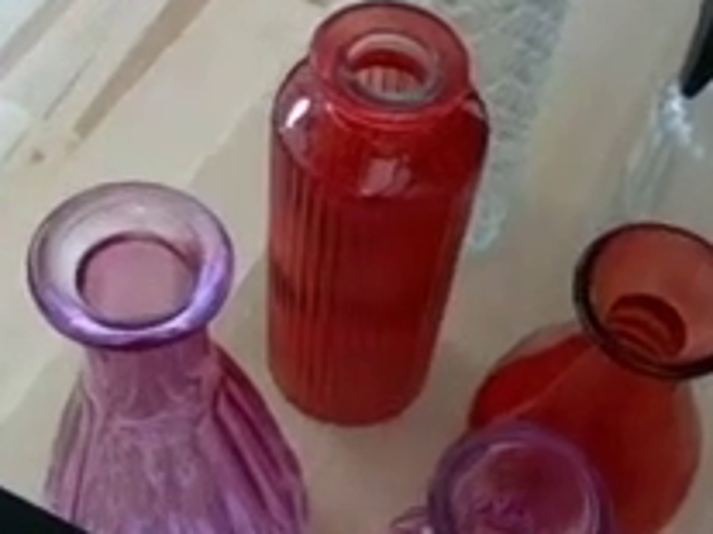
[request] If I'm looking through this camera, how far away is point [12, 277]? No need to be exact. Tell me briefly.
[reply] The distance from the camera to point [12, 277] is 42 centimetres.
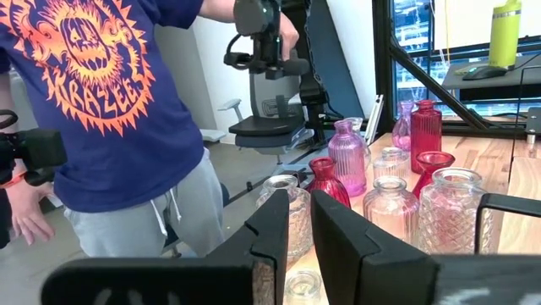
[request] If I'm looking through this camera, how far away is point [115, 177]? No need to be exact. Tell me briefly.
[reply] The distance from the camera to point [115, 177] is 54 centimetres.
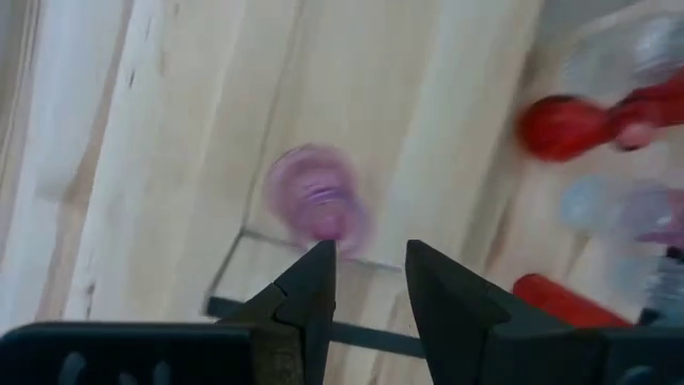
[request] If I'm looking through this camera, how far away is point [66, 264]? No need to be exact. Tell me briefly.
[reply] The distance from the camera to point [66, 264] is 32 centimetres.
